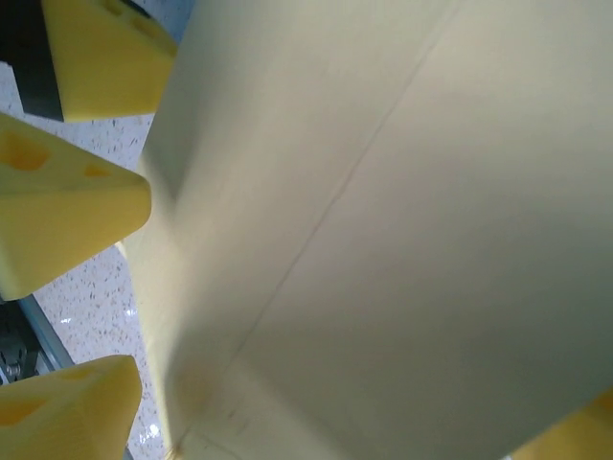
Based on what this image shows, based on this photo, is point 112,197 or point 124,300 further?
point 124,300

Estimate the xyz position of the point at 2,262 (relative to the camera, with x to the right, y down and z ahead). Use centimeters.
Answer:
(-6.6, 0.6, 8.0)

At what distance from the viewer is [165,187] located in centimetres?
12.0

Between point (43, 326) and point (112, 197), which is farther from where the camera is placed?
point (43, 326)

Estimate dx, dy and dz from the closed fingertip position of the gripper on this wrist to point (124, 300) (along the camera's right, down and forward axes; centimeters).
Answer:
(-12.0, 0.8, 14.8)

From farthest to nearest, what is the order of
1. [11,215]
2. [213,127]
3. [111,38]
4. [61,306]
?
[61,306] → [111,38] → [213,127] → [11,215]

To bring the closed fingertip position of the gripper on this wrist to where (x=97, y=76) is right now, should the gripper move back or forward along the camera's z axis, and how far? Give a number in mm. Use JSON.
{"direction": "forward", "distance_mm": 55}

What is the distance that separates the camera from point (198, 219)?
0.345 ft

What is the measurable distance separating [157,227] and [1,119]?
50 mm

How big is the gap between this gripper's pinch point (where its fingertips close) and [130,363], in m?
0.045

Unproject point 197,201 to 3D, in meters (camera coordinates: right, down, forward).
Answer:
(-0.031, -0.009, 0.106)

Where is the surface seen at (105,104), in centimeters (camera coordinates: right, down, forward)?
(-8.5, -5.4, 15.6)

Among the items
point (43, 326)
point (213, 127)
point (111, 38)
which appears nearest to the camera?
point (213, 127)

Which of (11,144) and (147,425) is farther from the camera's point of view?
(147,425)

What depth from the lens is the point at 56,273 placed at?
0.092 metres

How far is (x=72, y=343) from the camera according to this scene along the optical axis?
0.964ft

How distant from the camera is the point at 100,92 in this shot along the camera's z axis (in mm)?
152

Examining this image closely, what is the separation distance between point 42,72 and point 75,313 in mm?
203

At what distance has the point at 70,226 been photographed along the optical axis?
0.285 feet

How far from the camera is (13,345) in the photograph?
0.348m

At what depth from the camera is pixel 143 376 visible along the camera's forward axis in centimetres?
23.6

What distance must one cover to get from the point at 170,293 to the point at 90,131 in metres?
0.197

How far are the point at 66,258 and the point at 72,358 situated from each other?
0.259 meters

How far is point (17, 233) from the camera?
78 mm

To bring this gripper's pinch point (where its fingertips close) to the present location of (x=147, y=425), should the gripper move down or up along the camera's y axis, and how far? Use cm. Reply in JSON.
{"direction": "down", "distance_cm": 8.6}

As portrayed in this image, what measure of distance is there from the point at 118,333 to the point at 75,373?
7.41 inches

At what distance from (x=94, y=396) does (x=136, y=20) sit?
0.452ft
